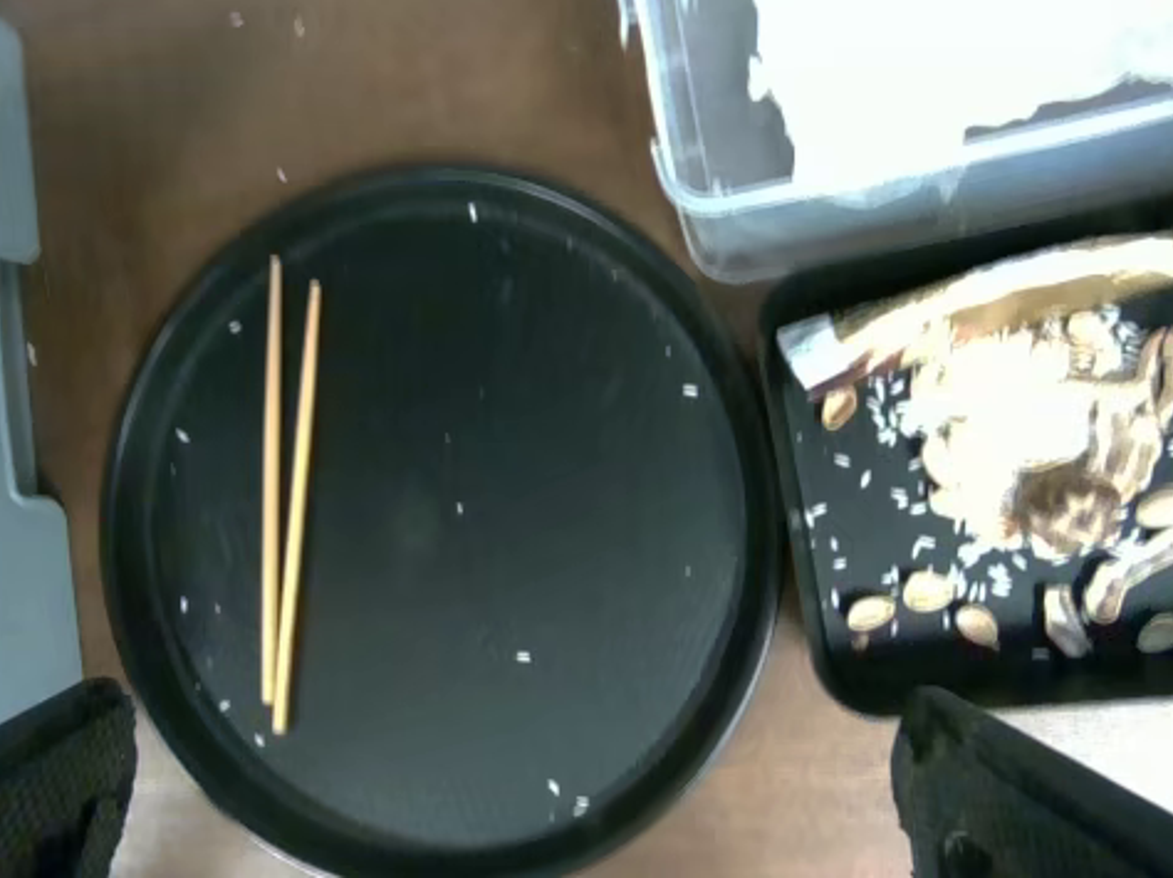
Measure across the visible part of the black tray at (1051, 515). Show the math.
Actual size ≈ 18.7 cm
Opposite edges: (1031, 227), (1064, 701)
Size in the image = √((1064 − 1031)² + (701 − 227)²) = 475 px
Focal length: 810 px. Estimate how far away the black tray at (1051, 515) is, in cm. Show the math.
Depth = focal length × actual size ÷ size in the image = 810 × 18.7 ÷ 475 = 31.9 cm
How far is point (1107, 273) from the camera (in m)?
0.31
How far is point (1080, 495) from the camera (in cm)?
31.0
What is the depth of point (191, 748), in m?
0.43
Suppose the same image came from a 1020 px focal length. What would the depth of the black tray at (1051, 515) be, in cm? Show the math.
Depth = focal length × actual size ÷ size in the image = 1020 × 18.7 ÷ 475 = 40.2 cm
